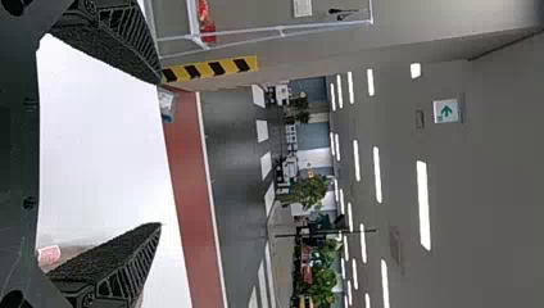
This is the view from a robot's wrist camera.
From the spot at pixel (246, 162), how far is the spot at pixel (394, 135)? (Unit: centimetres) roughly 272 cm
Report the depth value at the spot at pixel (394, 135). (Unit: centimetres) roughly 497 cm
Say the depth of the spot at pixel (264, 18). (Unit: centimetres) roughly 198 cm
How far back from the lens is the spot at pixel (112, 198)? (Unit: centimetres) roughly 39 cm
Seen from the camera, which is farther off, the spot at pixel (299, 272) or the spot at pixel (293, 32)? the spot at pixel (299, 272)
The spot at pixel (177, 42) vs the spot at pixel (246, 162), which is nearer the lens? the spot at pixel (177, 42)
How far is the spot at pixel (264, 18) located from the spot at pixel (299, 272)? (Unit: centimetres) roughly 972 cm
